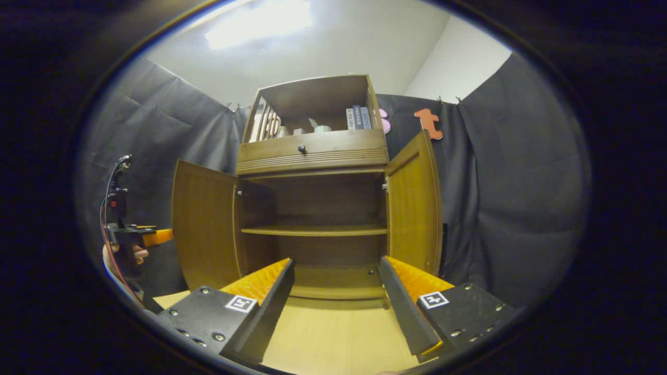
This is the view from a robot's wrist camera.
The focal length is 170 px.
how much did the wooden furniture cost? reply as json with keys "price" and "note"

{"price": null, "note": "can't tell the price from a photo"}

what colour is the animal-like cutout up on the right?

it's orange-red.

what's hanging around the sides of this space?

dark, black-looking fabric or sheeting is hung up around the sides.

I'd like the distance from the camera to the point at (324, 161). (in cm)

54.6 cm

Between the cabinet at (318, 198) and the point at (281, 265), which is further from where the shot was taken?

the cabinet at (318, 198)

Depth of the point at (336, 160) from the viewer? (in cm)

54.4 cm

